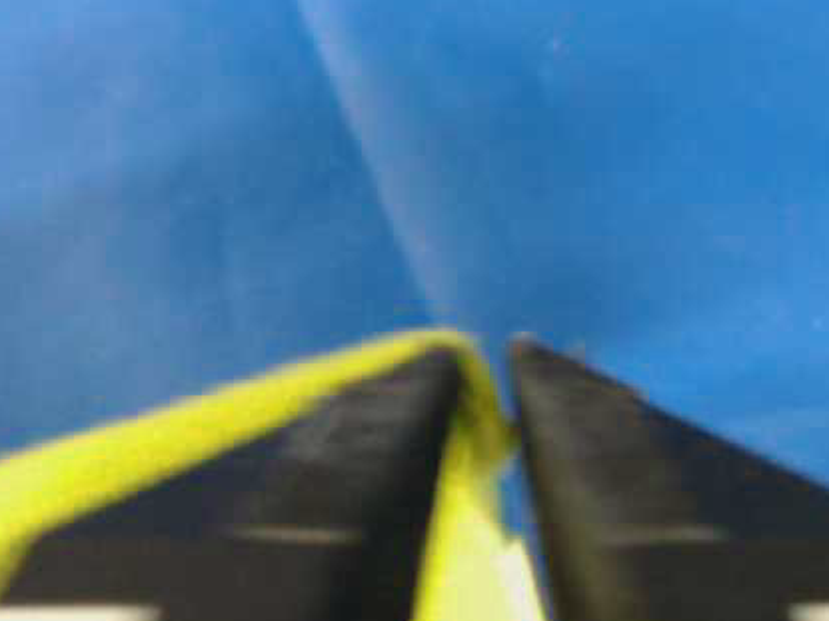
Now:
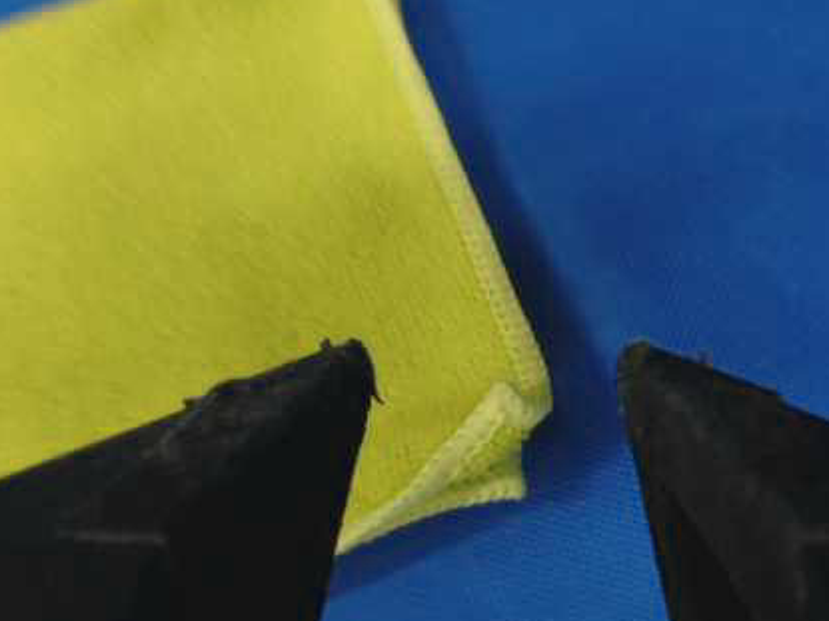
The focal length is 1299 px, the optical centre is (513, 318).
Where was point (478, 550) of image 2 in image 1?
out of view
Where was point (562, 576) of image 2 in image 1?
out of view
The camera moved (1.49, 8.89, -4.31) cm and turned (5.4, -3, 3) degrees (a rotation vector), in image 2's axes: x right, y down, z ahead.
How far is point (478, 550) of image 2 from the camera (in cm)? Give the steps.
Same point in image 1: out of view, so can't triangulate
Depth by eye ~ 27.0 cm
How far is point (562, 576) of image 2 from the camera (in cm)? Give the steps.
Same point in image 1: out of view, so can't triangulate
Depth by eye ~ 26.8 cm
